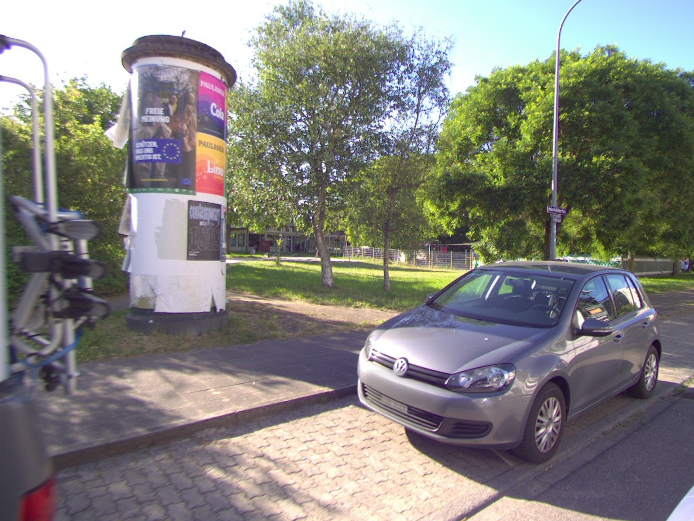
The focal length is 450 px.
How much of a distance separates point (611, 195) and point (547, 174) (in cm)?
188

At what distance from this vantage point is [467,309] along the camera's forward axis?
4368 millimetres

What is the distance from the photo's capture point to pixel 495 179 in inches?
610

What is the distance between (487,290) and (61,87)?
484cm

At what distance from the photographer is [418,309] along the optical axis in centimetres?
462

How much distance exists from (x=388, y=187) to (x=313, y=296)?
4.63 metres

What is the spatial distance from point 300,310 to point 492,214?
9058 mm

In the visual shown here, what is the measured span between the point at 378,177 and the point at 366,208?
1.90m

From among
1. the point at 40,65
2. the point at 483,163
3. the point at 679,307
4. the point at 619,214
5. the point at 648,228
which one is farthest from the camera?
the point at 648,228

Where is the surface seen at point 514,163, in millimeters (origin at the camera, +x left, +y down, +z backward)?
(-5455, -3021, -14365)

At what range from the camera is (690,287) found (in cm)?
2026

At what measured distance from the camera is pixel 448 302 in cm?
481

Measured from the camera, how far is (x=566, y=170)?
1335 centimetres

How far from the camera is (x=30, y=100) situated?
2.40 meters

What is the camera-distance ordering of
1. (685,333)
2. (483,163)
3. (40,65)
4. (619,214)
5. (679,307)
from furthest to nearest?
(483,163), (619,214), (679,307), (685,333), (40,65)

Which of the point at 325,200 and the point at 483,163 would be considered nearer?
the point at 325,200

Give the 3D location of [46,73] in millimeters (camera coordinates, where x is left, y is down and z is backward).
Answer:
(1238, -745, -1870)

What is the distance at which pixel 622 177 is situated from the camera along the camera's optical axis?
12.8m

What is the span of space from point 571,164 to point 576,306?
11.2 metres

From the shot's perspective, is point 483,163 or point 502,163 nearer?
point 502,163

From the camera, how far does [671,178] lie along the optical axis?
13.8 meters

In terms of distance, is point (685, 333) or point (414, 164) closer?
point (685, 333)

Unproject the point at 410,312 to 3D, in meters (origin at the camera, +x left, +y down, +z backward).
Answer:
(-0.66, 0.51, -4.56)
